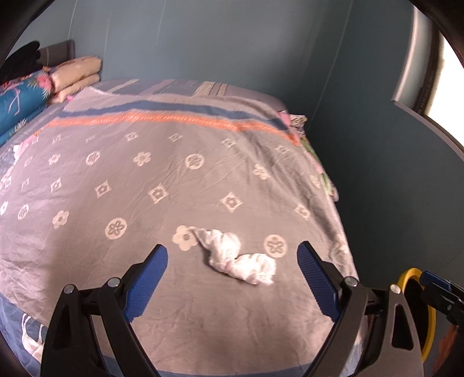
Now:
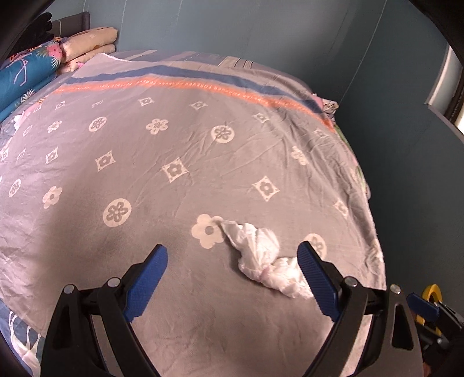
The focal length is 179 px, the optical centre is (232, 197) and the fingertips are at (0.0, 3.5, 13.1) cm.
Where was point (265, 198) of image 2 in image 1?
[230, 209]
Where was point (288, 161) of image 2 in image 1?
[251, 178]
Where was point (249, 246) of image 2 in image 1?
[215, 245]
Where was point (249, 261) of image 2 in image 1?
[216, 257]
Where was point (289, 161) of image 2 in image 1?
[252, 177]
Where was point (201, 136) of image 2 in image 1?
[177, 164]
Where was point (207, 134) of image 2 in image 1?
[182, 163]
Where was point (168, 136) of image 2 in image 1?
[152, 166]
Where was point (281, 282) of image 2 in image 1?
[243, 272]
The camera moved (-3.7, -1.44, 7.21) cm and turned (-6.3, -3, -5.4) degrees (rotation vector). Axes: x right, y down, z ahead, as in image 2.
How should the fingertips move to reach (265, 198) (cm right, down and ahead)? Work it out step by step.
Same point in image 1: (230, 209)
Lens distortion: small
Without the rotation = (230, 209) rotated by (6.3, 3, 5.4) degrees = (239, 190)
Disparity in x = 239 - 265 = -26 px
Pixels from centre = 239 - 232 = 7 px
Depth = (focal length × move right - pixels from centre × move ahead) / disparity = (179 × (-3.7) - 7 × 7.21) / (-26) = (-662.3 - 50.47) / (-26) = -712.77 / (-26) = 27.4 cm
Right of the camera ≈ 5.2 cm
Down from the camera ≈ 0.2 cm
From the fingertips = (right, down, depth) - fingertips = (5.2, 0.2, 27.4) - (0.0, 3.5, 13.1) = (5.2, -3.3, 14.3) cm
If I closed now, would that point be between the fingertips? no
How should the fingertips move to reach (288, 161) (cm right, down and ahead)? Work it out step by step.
Same point in image 1: (251, 178)
Lens distortion: too large to triangulate
Estimated depth ≈ 32.6 cm
Right of the camera ≈ 10.9 cm
Down from the camera ≈ -6.8 cm
From the fingertips = (right, down, depth) - fingertips = (10.9, -6.8, 32.6) - (0.0, 3.5, 13.1) = (10.9, -10.3, 19.5) cm
If I closed now, would that point be between the fingertips? no
